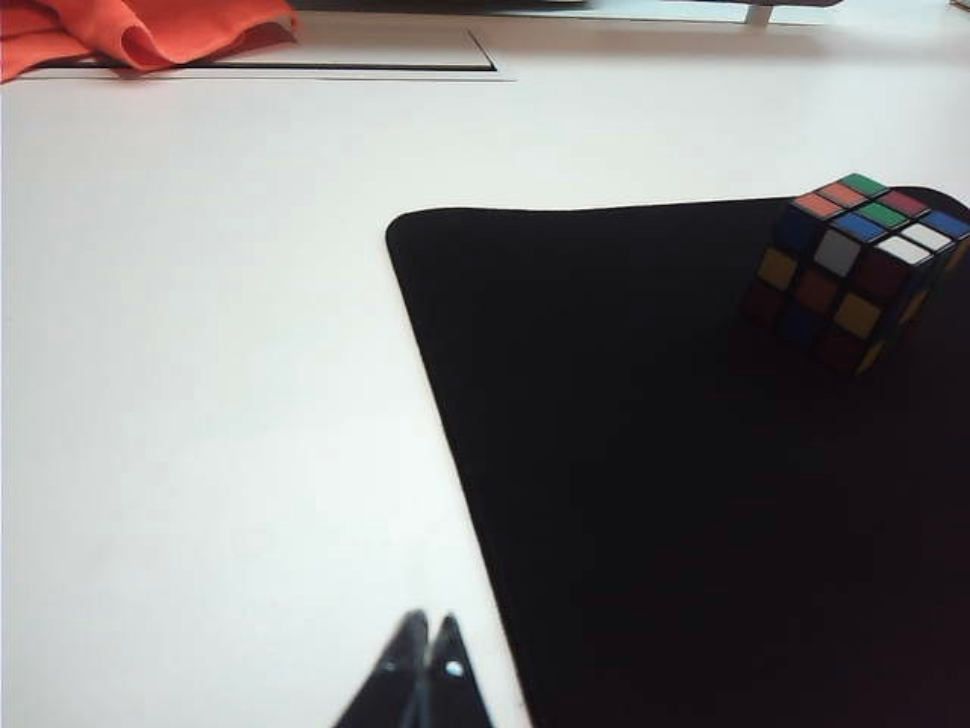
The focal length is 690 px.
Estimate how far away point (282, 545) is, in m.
0.21
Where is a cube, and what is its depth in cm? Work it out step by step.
Position in the image: (854, 264)
Endpoints: (805, 349), (899, 191)
Span in pixels = sqrt((899 - 805)^2 + (349 - 191)^2) = 184 px
Actual span ≈ 7.8 cm
Depth = focal length * actual span / span in pixels = 690 * 7.8 / 184 = 29.2 cm
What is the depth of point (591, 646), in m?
0.20
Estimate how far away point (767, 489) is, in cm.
24.3
